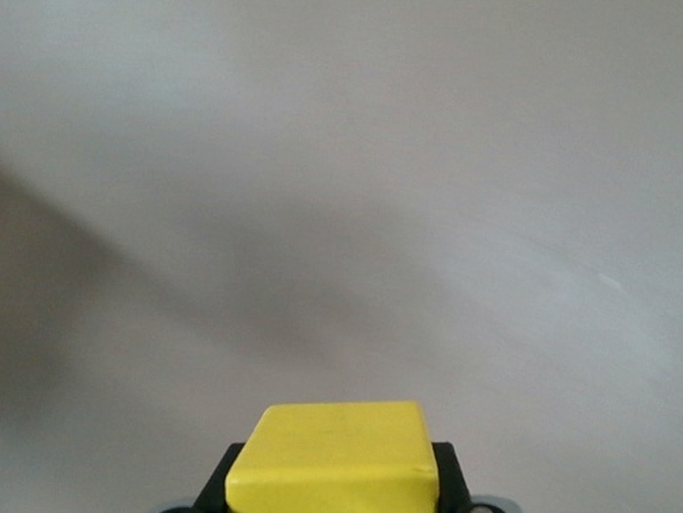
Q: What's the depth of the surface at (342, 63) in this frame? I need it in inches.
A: 14.4 in
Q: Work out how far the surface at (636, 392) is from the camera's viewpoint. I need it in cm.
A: 34.1 cm
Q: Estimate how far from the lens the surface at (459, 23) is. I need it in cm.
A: 35.3 cm
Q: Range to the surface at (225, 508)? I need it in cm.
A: 12.4 cm
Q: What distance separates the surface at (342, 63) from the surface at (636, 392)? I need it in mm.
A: 301 mm
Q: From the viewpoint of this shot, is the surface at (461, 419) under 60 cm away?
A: yes
